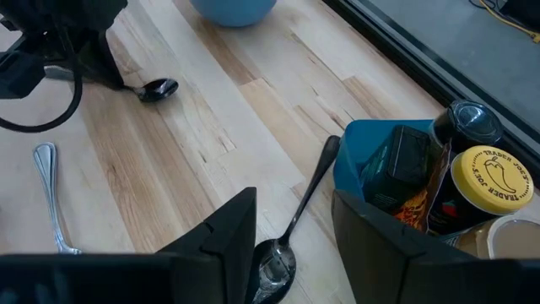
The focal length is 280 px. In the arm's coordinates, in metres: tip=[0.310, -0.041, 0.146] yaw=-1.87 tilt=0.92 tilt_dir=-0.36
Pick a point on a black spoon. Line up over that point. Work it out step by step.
Black spoon: at (272, 273)
Spot straight below the gripper: (270, 265)
Offset right in the picture: about 0.003 m
Offset up in the picture: about -0.006 m
Picture right, in the arm's axes = (cos(yaw), sin(yaw)) = (cos(-1.87), sin(-1.87)) = (-0.295, -0.956)
Picture up, in the arm's axes = (-sin(yaw), cos(yaw)) = (0.956, -0.295)
Move = offset right * picture right + offset up * picture up = 0.003 * (-0.295, -0.956) + (-0.006) * (0.956, -0.295) = (-0.007, -0.001) m
Goal = tip + move = (0.310, -0.041) + (-0.007, -0.001) = (0.303, -0.042) m
Distance to move = sqrt((-0.007)^2 + (-0.001)^2) = 0.007 m
Already lined up (within 0.02 m)? 0.007 < 0.02, so yes
